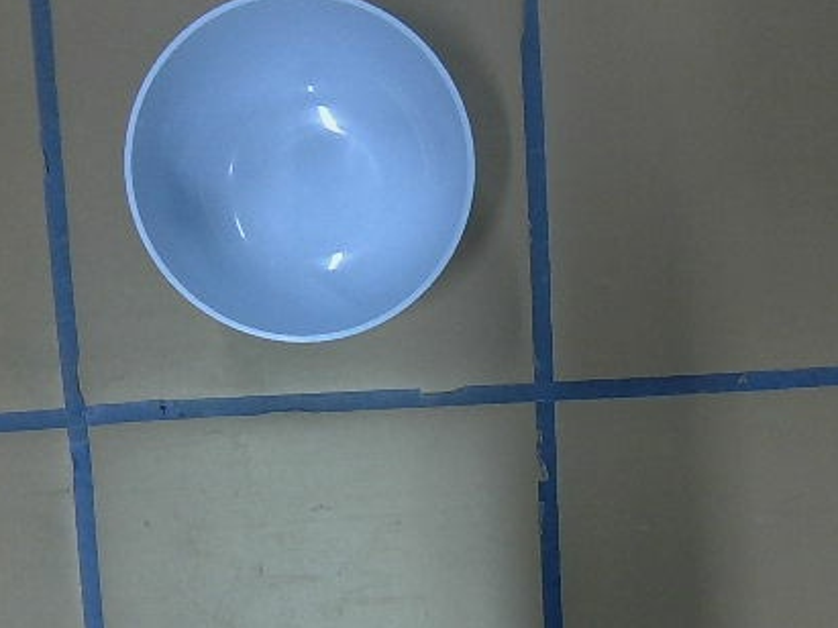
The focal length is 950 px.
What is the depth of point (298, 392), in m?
0.49
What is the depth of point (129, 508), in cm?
49.2
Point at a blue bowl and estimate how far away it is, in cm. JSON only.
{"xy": [300, 164], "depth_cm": 46.4}
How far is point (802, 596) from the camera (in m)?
0.50
